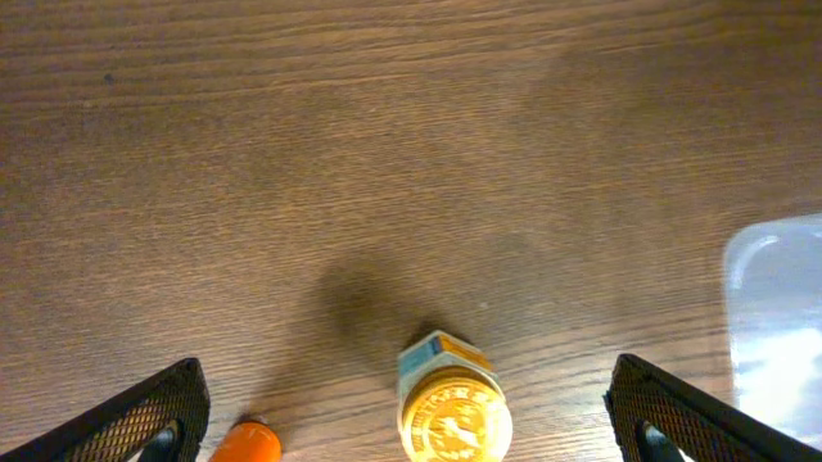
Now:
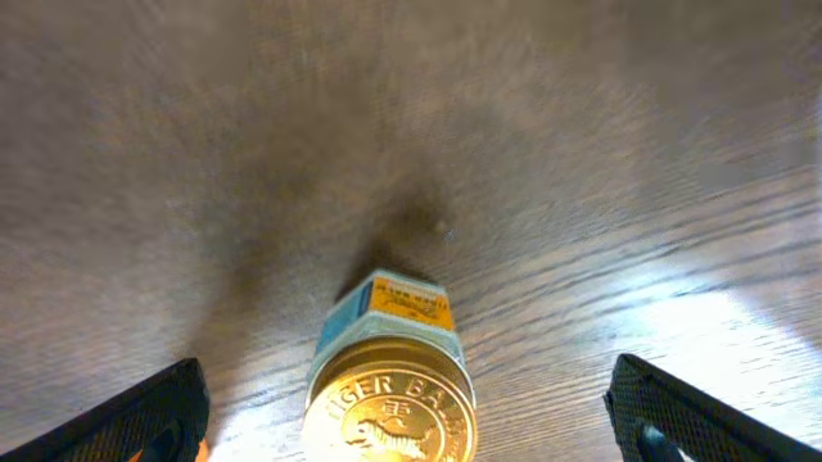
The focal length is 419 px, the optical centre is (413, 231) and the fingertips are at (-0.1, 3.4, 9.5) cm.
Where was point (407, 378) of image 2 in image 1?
[471, 390]
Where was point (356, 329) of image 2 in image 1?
[437, 360]
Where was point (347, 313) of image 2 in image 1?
[423, 353]
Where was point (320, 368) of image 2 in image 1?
[414, 383]
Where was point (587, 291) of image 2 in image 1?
[575, 366]
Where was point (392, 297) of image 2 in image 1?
[453, 346]
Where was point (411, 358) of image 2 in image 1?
[473, 378]
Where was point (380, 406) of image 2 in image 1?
[454, 406]
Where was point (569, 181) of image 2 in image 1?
[571, 288]
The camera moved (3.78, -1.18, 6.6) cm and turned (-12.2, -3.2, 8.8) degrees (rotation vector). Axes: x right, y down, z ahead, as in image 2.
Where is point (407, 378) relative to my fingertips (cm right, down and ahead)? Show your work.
In image 1: (471, 390)
Lens distortion: small
With the camera's turn undone = (471, 390) rotated by (12.2, 3.2, -8.8) degrees = (507, 284)
Parallax in x = 507 - 407 = 100 px
Pixels from centre = 507 - 413 = 94 px
Depth = (focal length * move right - pixels from centre * move ahead) / parallax = (419 * 3.78 - 94 * 6.6) / 100 = (1583.82 - 620.4) / 100 = 963.42 / 100 = 9.6 cm
Right of the camera = (x - centre x) * depth / focal length = (407 - 413) * 9.6 / 419 = -0.1 cm
Down from the camera = (y - centre y) * depth / focal length = (378 - 231) * 9.6 / 419 = 3.4 cm
From the fingertips = (right, down, depth) - fingertips = (-0.1, 3.4, 9.6) - (-0.1, 3.4, 9.5) = (0.0, 0.0, 0.1) cm
Between the fingers? yes
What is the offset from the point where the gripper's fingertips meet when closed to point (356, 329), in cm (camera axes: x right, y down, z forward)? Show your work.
In image 1: (437, 360)
Lens distortion: small
With the camera's turn undone = (437, 360) rotated by (12.2, 3.2, -8.8) degrees = (471, 261)
Parallax in x = 471 - 356 = 115 px
Pixels from centre = 471 - 413 = 58 px
Depth = (focal length * move right - pixels from centre * move ahead) / parallax = (419 * 3.78 - 58 * 6.6) / 115 = (1583.82 - 382.8) / 115 = 1201.02 / 115 = 10.4 cm
Right of the camera = (x - centre x) * depth / focal length = (356 - 413) * 10.4 / 419 = -1.4 cm
Down from the camera = (y - centre y) * depth / focal length = (329 - 231) * 10.4 / 419 = 2.4 cm
From the fingertips = (right, down, depth) - fingertips = (-1.4, 2.4, 10.4) - (-0.1, 3.4, 9.5) = (-1.3, -1.0, 0.9) cm
Between the fingers? maybe
